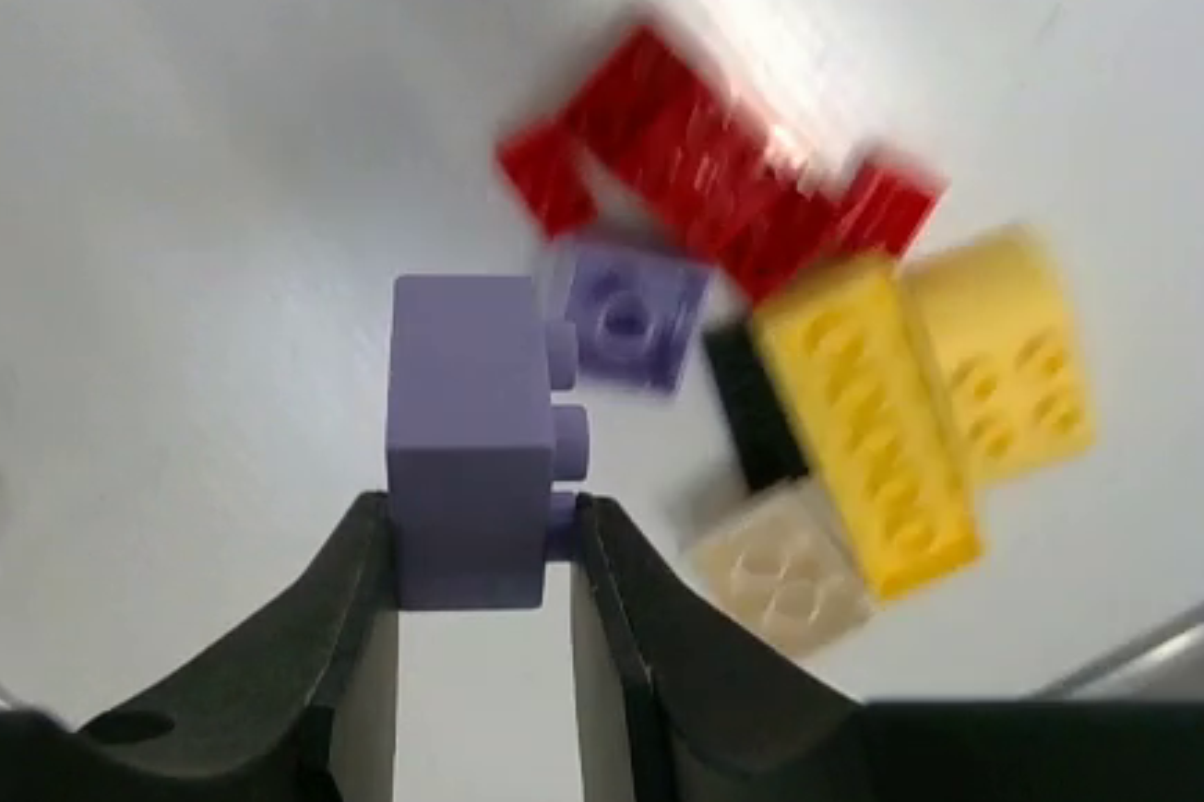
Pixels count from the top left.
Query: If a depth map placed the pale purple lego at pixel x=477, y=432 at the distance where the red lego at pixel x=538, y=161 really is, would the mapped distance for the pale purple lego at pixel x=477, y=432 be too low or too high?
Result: too high
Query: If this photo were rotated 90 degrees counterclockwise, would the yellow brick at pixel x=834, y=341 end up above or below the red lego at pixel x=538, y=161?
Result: above
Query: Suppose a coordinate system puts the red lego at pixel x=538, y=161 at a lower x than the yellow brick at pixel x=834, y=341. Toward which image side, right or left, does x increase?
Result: right
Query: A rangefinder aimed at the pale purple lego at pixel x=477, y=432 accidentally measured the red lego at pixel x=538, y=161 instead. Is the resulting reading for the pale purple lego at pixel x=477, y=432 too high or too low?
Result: too high
